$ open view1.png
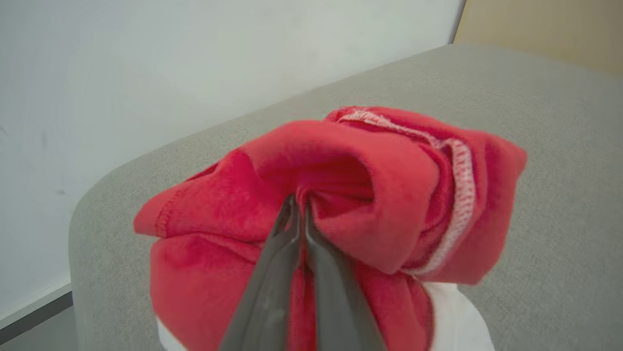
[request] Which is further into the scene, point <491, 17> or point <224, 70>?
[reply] point <491, 17>
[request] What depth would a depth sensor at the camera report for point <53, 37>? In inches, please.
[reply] 11.1 inches
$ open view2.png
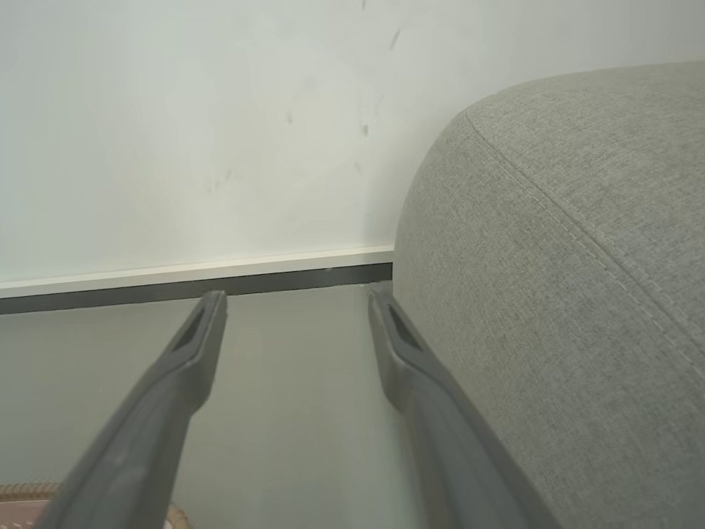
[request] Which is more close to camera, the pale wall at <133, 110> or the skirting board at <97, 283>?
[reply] the pale wall
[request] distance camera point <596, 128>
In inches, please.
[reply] 7.9 inches
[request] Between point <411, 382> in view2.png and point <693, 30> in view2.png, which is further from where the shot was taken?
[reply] point <693, 30> in view2.png
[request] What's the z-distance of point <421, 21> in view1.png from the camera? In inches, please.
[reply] 28.1 inches
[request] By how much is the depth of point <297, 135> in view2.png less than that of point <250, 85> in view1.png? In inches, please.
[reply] 2.7 inches
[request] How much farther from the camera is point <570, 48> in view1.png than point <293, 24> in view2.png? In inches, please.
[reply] 6.5 inches
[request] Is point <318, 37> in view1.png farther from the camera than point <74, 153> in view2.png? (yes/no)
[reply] yes
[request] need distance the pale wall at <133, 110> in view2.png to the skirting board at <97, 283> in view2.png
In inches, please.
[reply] 11.8 inches
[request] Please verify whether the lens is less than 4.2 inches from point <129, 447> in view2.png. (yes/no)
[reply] yes
